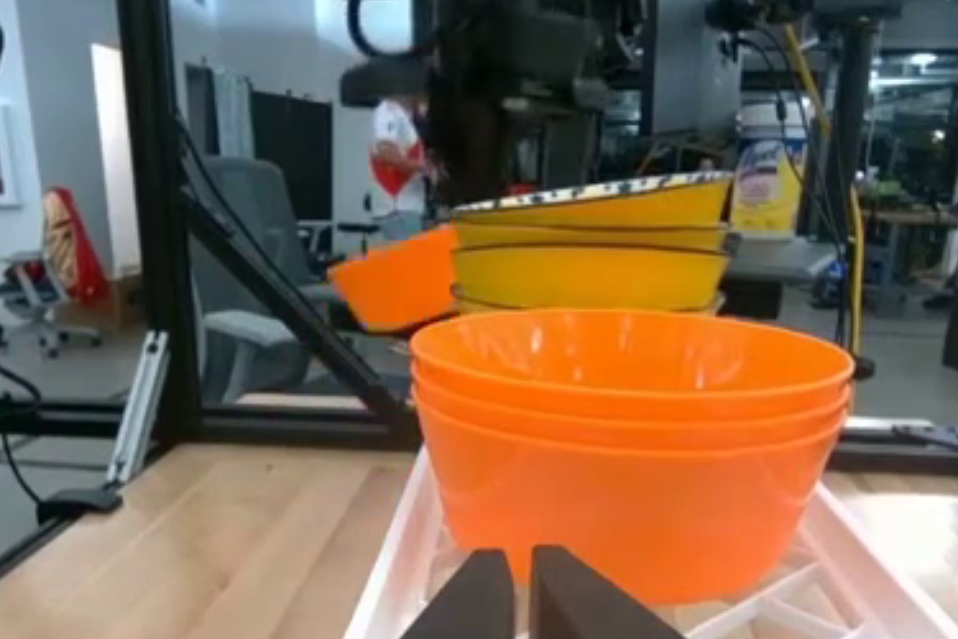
Prompt: What is the forward (approach-axis) distance from the jaw tips to the orange bowl near [673, 520]? In mm, please. A rough figure will do.
Response: Approx. 76mm.

Prompt: teleop check: sideways distance from claw to the orange bowl near [673, 520]? In mm, please. A rough figure will do.
Response: 42mm right.

